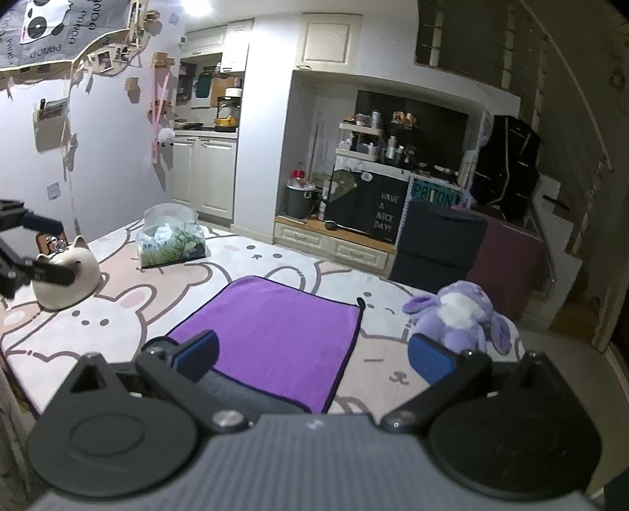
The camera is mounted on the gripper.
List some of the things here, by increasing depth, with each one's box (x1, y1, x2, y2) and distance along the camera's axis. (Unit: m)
- white cat-shaped container: [33, 236, 101, 311]; 0.475 m
- purple cloth: [169, 276, 362, 413]; 0.512 m
- purple plush rabbit: [403, 281, 511, 355]; 0.527 m
- white pom-pom: [158, 128, 176, 143]; 1.143 m
- black chair: [390, 199, 487, 293]; 1.262 m
- black bag: [471, 116, 541, 221]; 1.636 m
- black letter board: [325, 170, 408, 243]; 2.265 m

